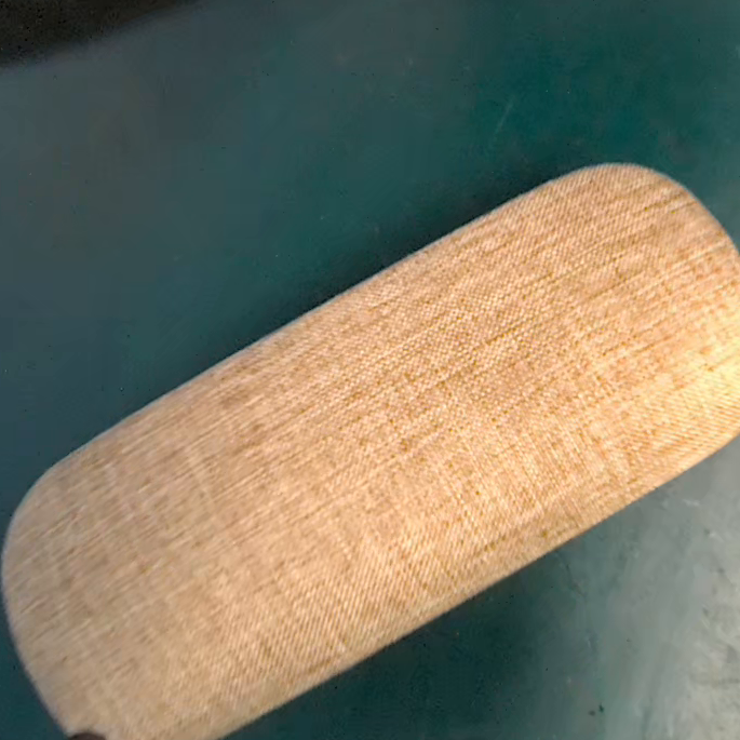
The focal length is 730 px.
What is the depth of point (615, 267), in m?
0.138
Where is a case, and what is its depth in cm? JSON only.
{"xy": [397, 459], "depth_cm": 13.2}
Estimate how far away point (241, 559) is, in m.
0.129
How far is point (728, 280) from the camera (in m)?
0.138
